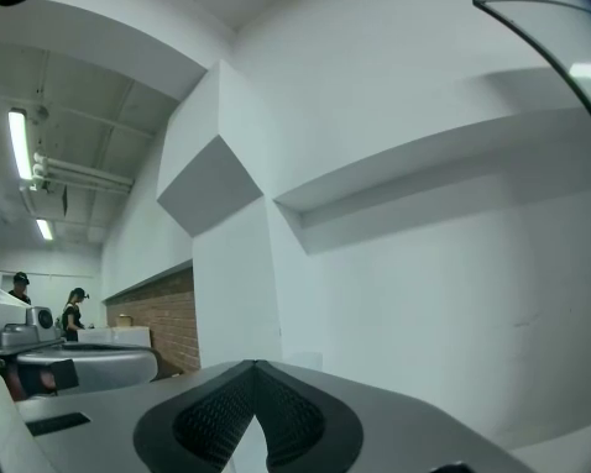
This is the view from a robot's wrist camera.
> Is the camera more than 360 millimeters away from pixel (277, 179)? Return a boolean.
True
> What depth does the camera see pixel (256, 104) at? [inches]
About 26.1 inches.
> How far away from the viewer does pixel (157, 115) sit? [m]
About 1.536 meters.
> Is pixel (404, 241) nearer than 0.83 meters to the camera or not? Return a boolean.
True
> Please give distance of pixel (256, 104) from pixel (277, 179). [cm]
About 38.9 centimeters.
